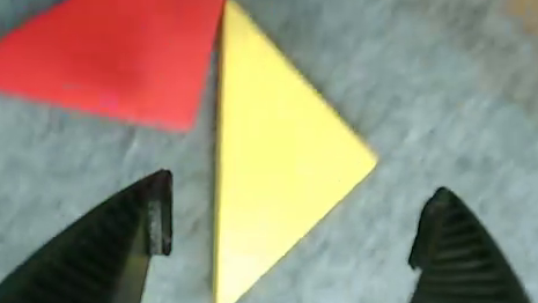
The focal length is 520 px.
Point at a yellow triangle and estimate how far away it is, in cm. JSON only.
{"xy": [290, 159], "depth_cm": 16.3}
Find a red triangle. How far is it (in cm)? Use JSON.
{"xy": [120, 51], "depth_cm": 14.6}
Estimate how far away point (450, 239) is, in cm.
9.8
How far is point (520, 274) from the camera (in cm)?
18.7
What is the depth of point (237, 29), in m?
0.153
